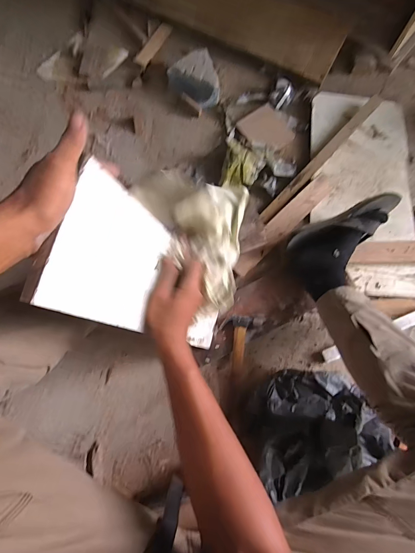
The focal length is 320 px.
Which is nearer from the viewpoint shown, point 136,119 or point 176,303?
point 176,303

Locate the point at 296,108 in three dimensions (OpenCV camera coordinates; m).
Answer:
(0.251, -0.473, 0.892)

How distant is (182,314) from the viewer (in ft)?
1.43

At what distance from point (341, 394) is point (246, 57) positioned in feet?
3.07

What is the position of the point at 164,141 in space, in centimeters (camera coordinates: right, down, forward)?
(-11.7, -36.9, 86.7)

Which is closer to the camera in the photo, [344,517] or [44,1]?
[344,517]

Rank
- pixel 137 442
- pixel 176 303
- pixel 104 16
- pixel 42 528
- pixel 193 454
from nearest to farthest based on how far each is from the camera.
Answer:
pixel 42 528, pixel 193 454, pixel 176 303, pixel 137 442, pixel 104 16

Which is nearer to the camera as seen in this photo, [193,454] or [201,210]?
[193,454]

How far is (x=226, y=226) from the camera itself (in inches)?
19.05

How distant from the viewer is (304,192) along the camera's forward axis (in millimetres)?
808

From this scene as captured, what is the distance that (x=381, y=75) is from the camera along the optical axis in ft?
2.99

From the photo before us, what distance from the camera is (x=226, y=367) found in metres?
0.73

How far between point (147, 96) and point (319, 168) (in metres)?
0.52

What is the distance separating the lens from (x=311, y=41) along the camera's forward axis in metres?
0.88

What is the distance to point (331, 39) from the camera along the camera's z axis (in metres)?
0.88

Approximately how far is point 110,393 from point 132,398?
0.170 ft

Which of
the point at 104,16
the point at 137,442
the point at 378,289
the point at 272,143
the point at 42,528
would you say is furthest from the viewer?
the point at 104,16

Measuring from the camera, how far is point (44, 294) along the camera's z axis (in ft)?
0.93

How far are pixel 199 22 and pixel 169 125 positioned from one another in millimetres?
324

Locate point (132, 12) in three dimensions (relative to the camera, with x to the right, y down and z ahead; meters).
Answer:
(-0.223, -0.787, 0.943)

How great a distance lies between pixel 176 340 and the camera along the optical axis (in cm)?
42.4

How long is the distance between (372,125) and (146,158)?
0.62 meters

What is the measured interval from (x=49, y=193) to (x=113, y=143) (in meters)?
0.68
